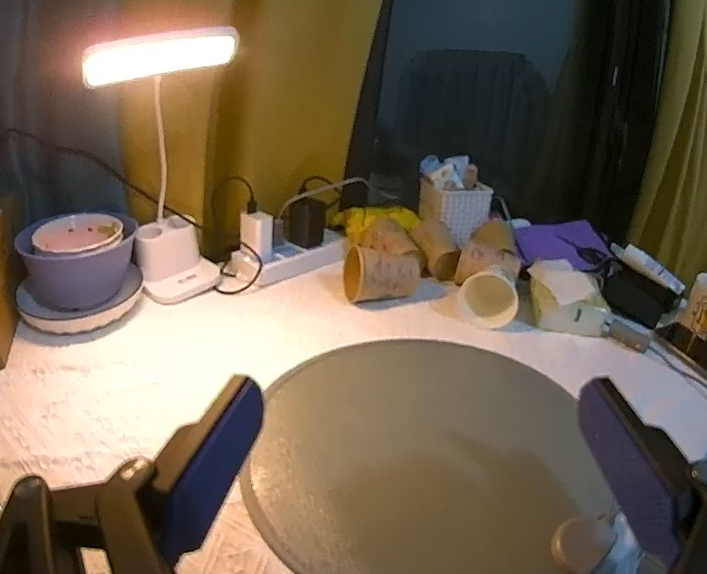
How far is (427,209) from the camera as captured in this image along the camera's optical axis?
704 millimetres

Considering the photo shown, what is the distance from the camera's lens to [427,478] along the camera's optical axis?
0.978ft

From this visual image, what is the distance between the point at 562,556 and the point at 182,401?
0.324 meters

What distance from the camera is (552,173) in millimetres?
1196

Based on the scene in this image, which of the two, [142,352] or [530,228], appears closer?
[142,352]

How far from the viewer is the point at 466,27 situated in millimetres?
750

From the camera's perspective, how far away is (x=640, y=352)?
453mm

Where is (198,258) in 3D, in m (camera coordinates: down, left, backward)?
(-0.038, 0.217, -0.573)

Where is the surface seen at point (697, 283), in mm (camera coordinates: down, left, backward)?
(1, -492, -476)

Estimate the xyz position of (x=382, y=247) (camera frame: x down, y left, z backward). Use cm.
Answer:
(-5.6, -4.1, -60.8)

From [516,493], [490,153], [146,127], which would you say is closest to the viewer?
[516,493]

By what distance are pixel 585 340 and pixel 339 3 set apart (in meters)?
0.553

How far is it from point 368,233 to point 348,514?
43.5cm

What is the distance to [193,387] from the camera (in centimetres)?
37.2

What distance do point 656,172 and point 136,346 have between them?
4.142 feet

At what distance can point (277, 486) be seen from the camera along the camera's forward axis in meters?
0.285

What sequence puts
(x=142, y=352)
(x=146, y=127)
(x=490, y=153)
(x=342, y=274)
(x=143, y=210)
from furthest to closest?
(x=490, y=153)
(x=342, y=274)
(x=143, y=210)
(x=146, y=127)
(x=142, y=352)

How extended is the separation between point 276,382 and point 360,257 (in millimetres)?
193

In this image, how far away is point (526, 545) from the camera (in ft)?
0.779

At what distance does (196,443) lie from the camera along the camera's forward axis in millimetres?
90

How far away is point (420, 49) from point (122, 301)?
0.655m

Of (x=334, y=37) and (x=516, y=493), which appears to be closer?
(x=516, y=493)
